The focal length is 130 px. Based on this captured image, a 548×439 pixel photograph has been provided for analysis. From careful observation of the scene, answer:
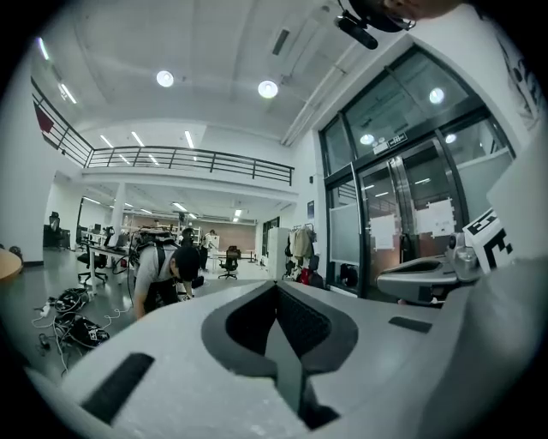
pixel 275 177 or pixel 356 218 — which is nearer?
pixel 356 218

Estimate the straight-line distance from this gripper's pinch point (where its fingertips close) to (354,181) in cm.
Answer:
298.2

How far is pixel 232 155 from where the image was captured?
3832 mm

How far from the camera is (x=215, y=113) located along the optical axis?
141.39 inches

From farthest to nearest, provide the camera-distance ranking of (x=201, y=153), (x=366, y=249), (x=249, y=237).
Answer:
(x=249, y=237) → (x=201, y=153) → (x=366, y=249)

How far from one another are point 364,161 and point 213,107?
5019mm

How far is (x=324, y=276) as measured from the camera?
9.685 ft

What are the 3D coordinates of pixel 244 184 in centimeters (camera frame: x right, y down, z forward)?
(-87.4, -97.6, 364.4)

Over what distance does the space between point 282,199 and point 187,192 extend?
3.049 m

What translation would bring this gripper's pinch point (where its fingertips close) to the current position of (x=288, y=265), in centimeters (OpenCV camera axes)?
(40.8, 129.8, 344.5)

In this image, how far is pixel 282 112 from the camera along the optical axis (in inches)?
156.46

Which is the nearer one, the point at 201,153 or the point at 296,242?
the point at 296,242

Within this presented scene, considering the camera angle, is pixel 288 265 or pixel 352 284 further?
pixel 288 265

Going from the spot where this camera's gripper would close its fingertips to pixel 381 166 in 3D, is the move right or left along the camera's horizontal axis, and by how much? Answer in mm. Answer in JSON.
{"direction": "right", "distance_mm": 1976}

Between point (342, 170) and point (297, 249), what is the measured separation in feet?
7.124

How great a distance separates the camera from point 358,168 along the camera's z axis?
234.9 cm

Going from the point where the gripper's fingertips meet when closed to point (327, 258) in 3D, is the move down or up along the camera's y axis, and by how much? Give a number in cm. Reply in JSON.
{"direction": "down", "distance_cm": 97.0}

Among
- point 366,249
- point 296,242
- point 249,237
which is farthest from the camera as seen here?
point 249,237

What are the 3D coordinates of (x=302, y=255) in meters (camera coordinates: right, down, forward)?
(0.636, 0.832, 2.812)

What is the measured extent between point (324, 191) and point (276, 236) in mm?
2164

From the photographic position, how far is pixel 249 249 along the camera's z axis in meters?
7.739

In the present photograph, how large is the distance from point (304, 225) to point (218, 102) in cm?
515.9

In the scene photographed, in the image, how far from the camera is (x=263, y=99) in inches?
137.28

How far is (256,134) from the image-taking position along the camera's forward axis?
14.396 ft

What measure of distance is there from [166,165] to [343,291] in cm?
592.9

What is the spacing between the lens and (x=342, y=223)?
280.6 centimetres

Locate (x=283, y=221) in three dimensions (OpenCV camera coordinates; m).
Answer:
(0.380, 0.139, 5.195)
